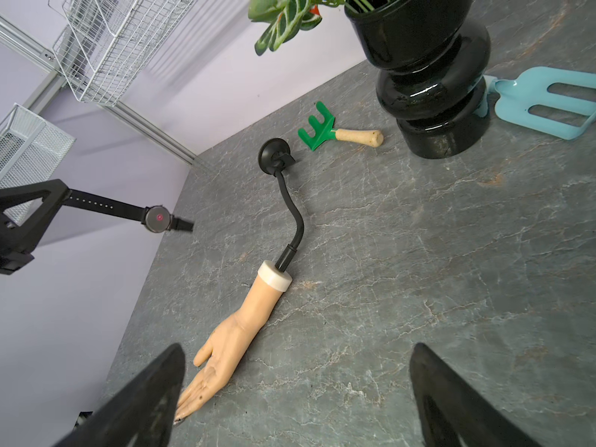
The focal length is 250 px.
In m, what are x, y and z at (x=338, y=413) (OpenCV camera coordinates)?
(0.041, 0.180, 0.259)

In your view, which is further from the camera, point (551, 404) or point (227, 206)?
point (227, 206)

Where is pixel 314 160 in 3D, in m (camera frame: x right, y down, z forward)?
(0.029, -0.105, 0.443)

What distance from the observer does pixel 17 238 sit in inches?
9.43

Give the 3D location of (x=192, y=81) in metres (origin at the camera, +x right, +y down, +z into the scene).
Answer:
(-0.265, -0.332, 0.613)

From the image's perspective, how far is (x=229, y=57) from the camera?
1.778 ft

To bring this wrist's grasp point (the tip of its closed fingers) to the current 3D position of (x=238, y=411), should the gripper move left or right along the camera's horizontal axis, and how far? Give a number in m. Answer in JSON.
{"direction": "left", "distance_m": 0.077}

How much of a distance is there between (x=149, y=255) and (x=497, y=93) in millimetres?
840

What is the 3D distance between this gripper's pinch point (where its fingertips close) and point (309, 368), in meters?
0.229

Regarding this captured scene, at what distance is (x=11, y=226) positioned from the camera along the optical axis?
0.248 meters

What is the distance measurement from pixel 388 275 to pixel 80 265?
72.6 centimetres

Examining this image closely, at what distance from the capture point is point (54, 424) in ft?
1.779

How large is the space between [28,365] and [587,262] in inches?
35.20

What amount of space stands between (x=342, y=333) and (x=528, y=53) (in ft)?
1.204

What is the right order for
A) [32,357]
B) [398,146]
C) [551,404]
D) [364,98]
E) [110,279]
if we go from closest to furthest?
[551,404] → [398,146] → [364,98] → [32,357] → [110,279]

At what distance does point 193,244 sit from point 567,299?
604 millimetres

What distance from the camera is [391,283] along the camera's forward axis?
278 millimetres

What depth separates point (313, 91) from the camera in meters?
0.542

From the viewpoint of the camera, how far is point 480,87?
0.820 feet

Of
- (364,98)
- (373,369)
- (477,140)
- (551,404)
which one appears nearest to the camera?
(551,404)

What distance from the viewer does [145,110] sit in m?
0.735

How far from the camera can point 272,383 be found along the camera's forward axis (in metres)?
0.318

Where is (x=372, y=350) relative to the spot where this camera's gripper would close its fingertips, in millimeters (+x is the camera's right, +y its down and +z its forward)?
(78, 73, 166)

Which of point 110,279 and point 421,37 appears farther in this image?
point 110,279

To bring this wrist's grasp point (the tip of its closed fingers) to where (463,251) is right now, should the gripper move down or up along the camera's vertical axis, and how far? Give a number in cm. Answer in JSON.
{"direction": "up", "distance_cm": 2.3}

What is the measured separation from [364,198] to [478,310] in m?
0.173

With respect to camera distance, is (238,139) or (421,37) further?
(238,139)
